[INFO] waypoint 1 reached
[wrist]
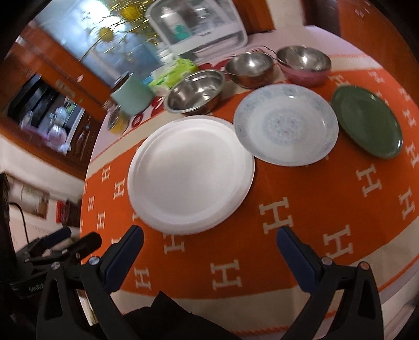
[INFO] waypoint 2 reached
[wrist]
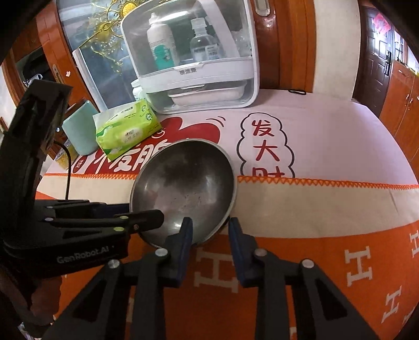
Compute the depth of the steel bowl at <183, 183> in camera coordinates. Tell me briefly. 7in.
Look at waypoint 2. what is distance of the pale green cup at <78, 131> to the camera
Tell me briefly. Around 11in.
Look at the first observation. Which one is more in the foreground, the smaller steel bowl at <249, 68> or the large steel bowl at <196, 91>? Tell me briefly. Going with the smaller steel bowl.
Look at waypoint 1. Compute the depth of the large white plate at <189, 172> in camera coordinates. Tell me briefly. Somewhere near 11in.
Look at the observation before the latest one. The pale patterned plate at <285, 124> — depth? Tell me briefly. Close to 10in.
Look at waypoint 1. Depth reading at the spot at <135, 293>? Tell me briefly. Somewhere near 10in.
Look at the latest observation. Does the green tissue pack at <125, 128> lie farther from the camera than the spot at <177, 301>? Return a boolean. True
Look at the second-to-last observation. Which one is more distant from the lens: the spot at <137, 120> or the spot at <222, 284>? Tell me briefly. The spot at <137, 120>, by depth.
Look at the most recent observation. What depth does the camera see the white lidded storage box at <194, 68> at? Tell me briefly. Its depth is about 9in.
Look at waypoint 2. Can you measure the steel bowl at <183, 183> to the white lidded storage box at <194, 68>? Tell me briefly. 8in
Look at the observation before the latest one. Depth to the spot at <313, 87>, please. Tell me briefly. It's about 10in away.
